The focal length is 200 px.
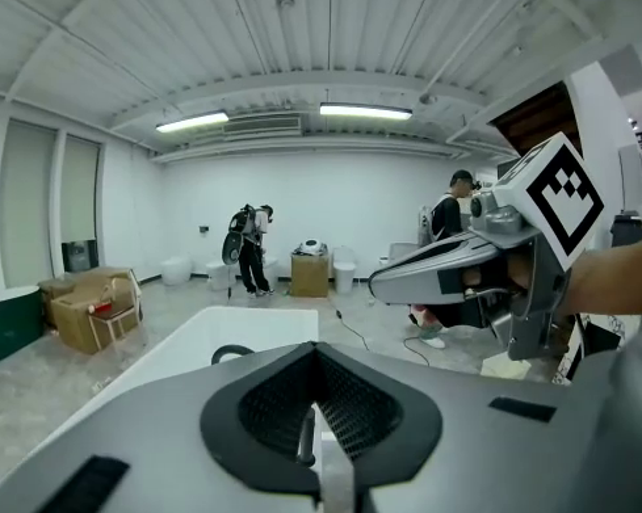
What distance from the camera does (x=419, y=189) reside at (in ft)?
12.416

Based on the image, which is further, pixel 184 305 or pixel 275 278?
pixel 275 278

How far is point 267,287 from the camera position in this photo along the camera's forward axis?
322.2 cm

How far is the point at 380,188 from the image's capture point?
3771mm

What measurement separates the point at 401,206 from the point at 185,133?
4.595 meters

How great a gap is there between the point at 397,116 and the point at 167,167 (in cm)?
482.2

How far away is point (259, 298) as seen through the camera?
3132mm

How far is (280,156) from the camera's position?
11.916 ft

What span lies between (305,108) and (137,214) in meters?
3.849

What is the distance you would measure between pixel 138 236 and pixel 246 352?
14.732 ft

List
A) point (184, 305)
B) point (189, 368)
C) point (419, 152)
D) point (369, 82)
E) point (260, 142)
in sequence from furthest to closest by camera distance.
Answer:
point (419, 152) > point (260, 142) > point (184, 305) > point (369, 82) > point (189, 368)

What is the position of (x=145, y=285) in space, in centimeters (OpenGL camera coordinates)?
(-359.6, -64.9, -323.9)

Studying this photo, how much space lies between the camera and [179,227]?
386.8 cm

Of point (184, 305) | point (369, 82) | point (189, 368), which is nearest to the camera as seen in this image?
point (189, 368)

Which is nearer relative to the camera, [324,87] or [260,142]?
[324,87]

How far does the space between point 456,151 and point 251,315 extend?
14.714ft

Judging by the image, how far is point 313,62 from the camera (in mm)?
1712

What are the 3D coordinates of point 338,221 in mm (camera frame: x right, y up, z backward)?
(340, 701, -3877)

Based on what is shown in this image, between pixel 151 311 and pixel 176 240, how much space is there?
2198 mm

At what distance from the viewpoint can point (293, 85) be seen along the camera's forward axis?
6.235 ft

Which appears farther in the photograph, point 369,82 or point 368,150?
point 368,150

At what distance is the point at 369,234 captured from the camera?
154.80 inches

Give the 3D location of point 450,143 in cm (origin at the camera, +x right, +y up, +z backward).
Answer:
(246.4, 207.6, -303.8)
